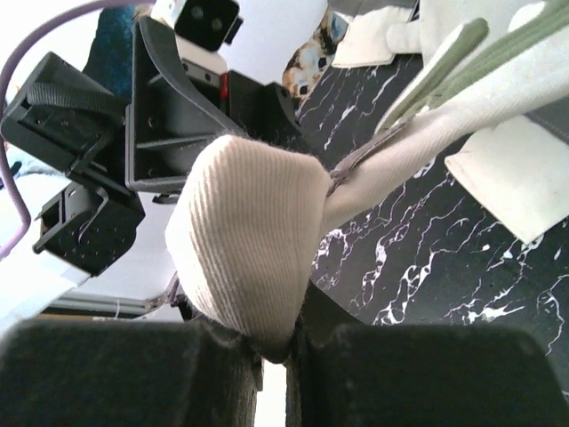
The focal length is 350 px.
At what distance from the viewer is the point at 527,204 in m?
0.333

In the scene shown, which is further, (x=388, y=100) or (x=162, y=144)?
(x=388, y=100)

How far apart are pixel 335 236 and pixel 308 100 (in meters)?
0.271

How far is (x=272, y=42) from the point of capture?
0.617 meters

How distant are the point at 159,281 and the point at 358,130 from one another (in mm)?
559

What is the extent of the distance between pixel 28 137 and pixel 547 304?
44.1cm

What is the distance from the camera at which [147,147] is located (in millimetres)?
193

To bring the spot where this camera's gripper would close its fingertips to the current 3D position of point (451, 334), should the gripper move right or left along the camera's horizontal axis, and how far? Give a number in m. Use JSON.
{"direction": "right", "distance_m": 0.018}

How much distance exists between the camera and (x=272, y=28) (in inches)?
23.75

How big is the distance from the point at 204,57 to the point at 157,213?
1.650 ft

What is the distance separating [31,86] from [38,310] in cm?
20.1

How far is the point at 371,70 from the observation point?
541mm

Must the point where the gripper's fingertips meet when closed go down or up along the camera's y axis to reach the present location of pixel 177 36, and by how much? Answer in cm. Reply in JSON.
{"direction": "up", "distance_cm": 14.5}

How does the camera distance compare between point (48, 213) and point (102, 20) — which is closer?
point (48, 213)

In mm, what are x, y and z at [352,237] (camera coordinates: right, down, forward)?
(93, 27, 480)

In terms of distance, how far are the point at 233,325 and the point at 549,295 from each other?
34.2cm

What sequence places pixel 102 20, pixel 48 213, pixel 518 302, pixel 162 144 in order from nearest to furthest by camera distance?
pixel 162 144 → pixel 48 213 → pixel 518 302 → pixel 102 20

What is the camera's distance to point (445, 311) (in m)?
0.367

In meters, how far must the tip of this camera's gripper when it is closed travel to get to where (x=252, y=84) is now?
0.180

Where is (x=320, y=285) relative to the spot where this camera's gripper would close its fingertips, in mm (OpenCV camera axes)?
(53, 77, 349)

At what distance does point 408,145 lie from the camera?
135 mm

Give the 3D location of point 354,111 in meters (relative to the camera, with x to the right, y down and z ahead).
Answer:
(0.108, -0.164, 0.542)

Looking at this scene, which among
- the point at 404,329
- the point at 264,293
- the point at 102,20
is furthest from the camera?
the point at 102,20

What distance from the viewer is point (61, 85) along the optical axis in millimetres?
234

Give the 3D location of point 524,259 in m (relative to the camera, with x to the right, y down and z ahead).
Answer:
(0.228, 0.040, 0.329)

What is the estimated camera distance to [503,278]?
0.337 m
